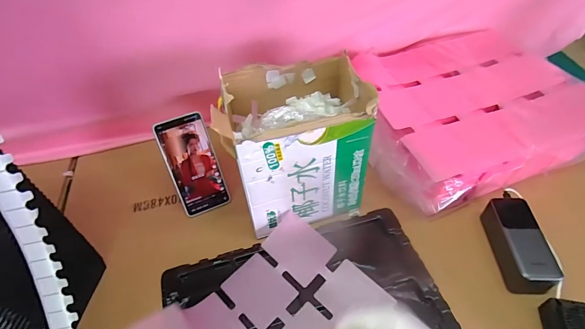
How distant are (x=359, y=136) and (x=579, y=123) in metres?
0.377

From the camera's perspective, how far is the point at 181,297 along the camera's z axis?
0.494m

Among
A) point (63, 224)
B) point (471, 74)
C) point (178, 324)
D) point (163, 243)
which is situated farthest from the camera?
point (471, 74)

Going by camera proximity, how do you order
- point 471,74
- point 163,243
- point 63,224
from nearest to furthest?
point 63,224
point 163,243
point 471,74

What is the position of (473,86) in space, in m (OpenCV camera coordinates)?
(0.309, -0.133, 0.591)

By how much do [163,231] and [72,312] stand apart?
0.202 meters

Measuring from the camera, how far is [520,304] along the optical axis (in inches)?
18.69

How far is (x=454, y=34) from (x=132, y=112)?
63.4 cm

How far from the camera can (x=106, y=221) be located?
22.60 inches

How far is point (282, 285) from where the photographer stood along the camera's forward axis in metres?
0.488

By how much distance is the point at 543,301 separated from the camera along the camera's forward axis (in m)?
0.457

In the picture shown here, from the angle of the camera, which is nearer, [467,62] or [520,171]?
[520,171]

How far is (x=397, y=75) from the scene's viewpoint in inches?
24.54

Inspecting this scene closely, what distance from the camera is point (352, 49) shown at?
0.670 metres

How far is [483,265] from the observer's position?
0.523 metres

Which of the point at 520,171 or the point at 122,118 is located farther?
the point at 122,118

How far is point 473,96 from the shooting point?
57.5 cm

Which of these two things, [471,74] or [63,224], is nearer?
[63,224]

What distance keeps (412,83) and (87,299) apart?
609 millimetres

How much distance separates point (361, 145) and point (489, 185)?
275mm

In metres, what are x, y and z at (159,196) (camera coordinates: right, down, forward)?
(-0.239, 0.057, 0.622)

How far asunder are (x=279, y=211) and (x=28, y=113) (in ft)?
1.338

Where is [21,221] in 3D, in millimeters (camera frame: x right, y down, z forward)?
(-265, 56, 338)
